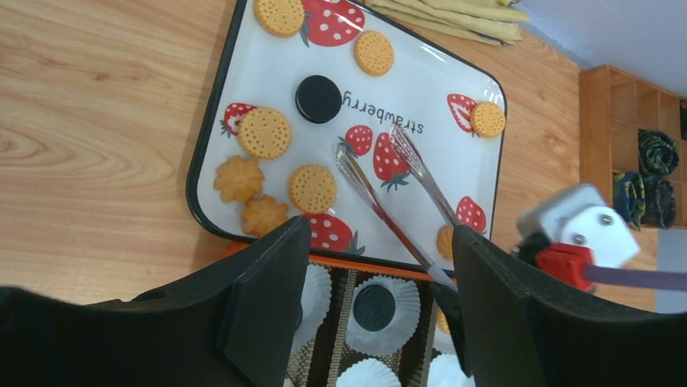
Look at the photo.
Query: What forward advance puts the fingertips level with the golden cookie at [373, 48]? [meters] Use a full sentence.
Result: Only counting the approach direction, the golden cookie at [373, 48] is forward of the fingertip plane by 0.295 m.
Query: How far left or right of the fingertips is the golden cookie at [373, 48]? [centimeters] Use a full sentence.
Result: The left-right offset of the golden cookie at [373, 48] with respect to the end effector is 1.1 cm to the left.
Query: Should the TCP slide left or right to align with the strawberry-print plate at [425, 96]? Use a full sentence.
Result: The strawberry-print plate at [425, 96] lies to the gripper's right.
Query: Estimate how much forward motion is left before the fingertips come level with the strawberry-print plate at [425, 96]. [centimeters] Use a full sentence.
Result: The gripper's remaining advance to be level with the strawberry-print plate at [425, 96] is 29.0 cm.
